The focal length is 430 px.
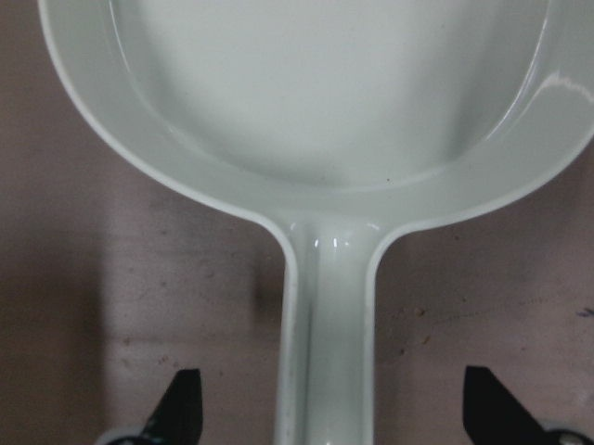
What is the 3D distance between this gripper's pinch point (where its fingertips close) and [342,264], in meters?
0.046

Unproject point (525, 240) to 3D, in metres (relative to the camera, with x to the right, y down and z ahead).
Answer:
(0.112, 0.009, 0.213)

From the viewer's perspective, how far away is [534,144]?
0.170 meters

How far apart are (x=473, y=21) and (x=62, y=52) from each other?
175 millimetres

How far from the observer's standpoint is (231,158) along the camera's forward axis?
0.202 metres

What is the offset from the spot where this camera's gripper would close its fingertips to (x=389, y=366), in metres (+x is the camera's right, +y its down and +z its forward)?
(0.033, 0.014, 0.054)

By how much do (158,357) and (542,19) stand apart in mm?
238

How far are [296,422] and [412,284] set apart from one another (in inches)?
3.95

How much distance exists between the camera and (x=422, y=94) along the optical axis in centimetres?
20.3

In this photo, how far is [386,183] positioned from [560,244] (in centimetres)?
9.3

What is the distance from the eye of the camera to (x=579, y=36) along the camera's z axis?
0.567 feet

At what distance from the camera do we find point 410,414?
0.216 meters

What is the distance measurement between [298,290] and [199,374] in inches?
1.72

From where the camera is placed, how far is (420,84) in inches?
7.99

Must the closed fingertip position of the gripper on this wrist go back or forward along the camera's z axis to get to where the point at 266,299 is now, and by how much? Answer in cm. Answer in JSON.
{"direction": "forward", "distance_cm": 5.0}

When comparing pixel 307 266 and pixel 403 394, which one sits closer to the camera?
pixel 307 266

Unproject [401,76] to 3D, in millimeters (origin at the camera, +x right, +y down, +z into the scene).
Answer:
(48, -69, 203)

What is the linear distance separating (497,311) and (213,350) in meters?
0.141

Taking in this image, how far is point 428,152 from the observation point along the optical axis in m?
0.205

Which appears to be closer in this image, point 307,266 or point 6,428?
point 307,266

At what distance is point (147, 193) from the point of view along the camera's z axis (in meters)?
0.204

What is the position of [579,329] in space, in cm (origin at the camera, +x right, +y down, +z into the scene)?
(14.2, 5.4, 21.7)

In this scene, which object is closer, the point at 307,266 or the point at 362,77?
the point at 307,266

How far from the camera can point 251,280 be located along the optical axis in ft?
0.685

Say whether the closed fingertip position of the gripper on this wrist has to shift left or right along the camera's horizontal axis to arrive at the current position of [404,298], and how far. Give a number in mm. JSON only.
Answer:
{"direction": "right", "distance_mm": 40}
